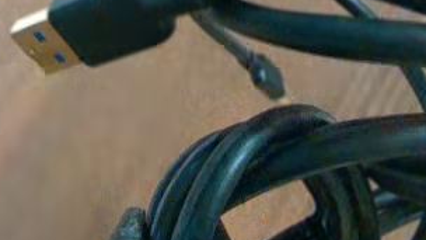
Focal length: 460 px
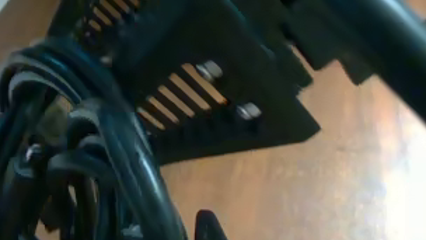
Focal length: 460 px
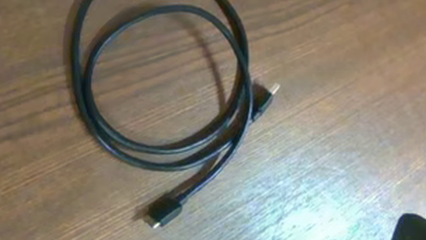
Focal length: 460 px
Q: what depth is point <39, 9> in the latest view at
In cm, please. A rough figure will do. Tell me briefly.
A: 31 centimetres or so.
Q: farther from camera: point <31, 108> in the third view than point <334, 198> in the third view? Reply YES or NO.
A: NO
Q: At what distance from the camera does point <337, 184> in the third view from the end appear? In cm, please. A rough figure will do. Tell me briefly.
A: Estimated at 11 centimetres.
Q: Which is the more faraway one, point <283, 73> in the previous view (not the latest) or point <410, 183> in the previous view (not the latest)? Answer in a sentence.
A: The farther one is point <410, 183> in the previous view (not the latest).
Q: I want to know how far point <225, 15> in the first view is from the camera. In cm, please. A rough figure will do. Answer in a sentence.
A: It's about 9 centimetres away.
